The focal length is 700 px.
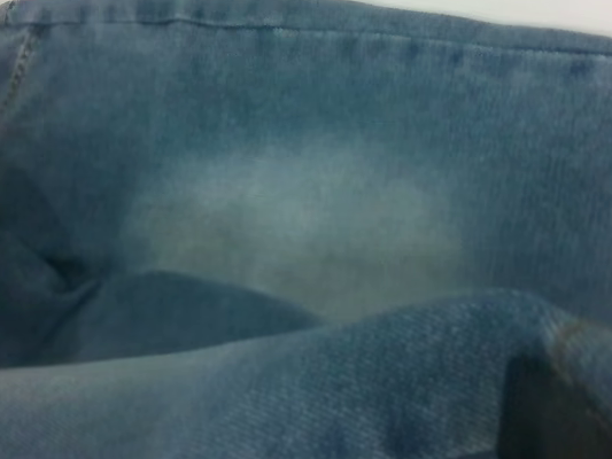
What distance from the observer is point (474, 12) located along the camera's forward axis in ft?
0.975

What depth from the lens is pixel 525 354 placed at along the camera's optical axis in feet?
0.393

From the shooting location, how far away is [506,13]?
0.290 m

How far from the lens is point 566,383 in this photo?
11.1 cm

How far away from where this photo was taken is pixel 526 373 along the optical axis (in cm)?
11.7

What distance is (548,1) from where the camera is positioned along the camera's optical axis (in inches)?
11.19

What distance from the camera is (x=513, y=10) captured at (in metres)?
0.289

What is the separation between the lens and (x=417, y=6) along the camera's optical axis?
0.309 metres

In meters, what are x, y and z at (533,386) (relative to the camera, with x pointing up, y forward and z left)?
(-0.025, 0.113, -0.036)

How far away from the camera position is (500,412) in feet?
0.395
